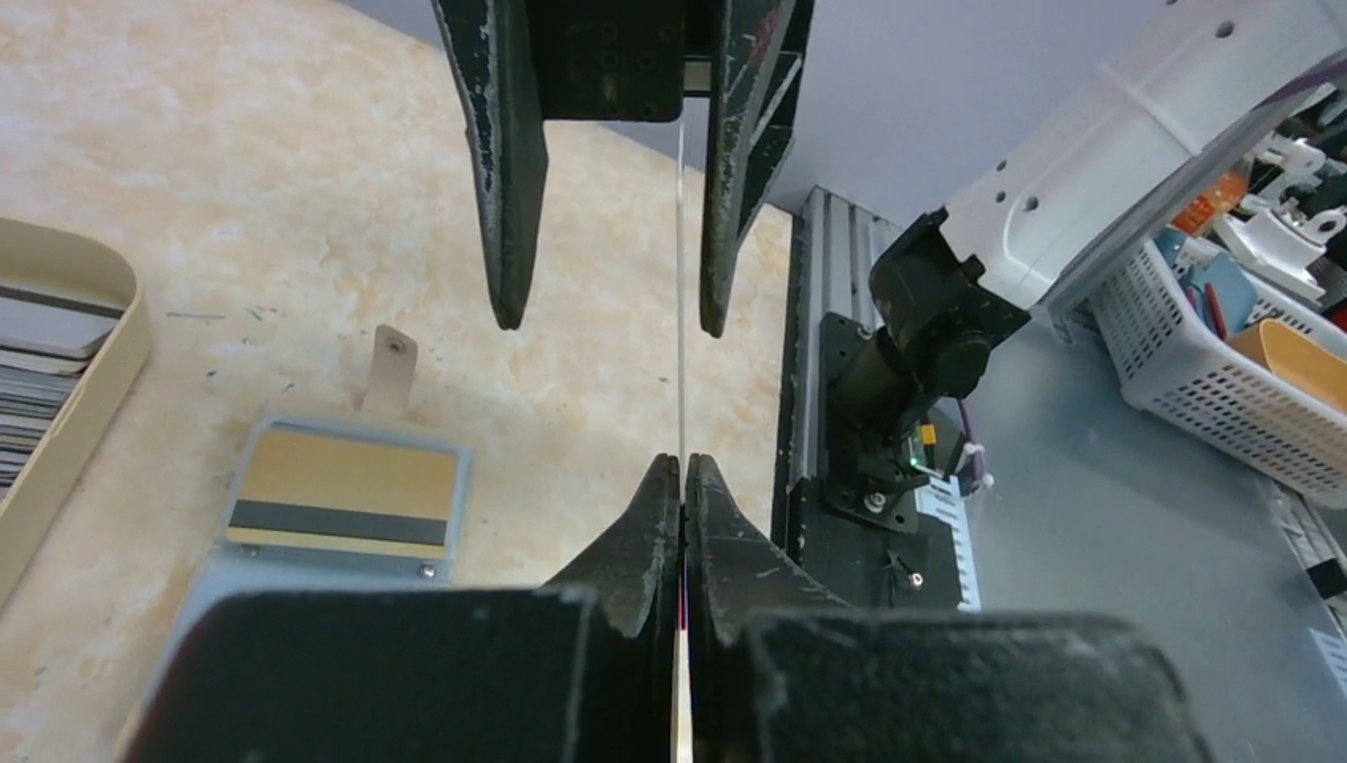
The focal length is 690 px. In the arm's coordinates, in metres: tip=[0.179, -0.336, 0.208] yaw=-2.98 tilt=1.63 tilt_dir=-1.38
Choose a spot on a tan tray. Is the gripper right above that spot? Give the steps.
Tan tray: pixel (57, 261)
Going straight down, the gripper lands at: (525, 741)
Gap right in the image ≈ -0.246 m
Gap up in the image ≈ 0.159 m
Image right, in the arm's axes = (cos(yaw), sin(yaw)) = (cos(-2.98), sin(-2.98)) = (-0.987, -0.161)
Image up, in the arm's axes = (-sin(yaw), cos(yaw)) = (0.161, -0.987)
Move = gap right × image right + gap up × image up = -0.246 × (-0.987, -0.161) + 0.159 × (0.161, -0.987) = (0.268, -0.117) m
New position = tip + move = (0.179, -0.336) + (0.268, -0.117) = (0.447, -0.453) m
Length of the move = √(0.268² + (-0.117)²) = 0.292 m
Lined up (within 0.02 m)? 0.292 ≥ 0.02, so no
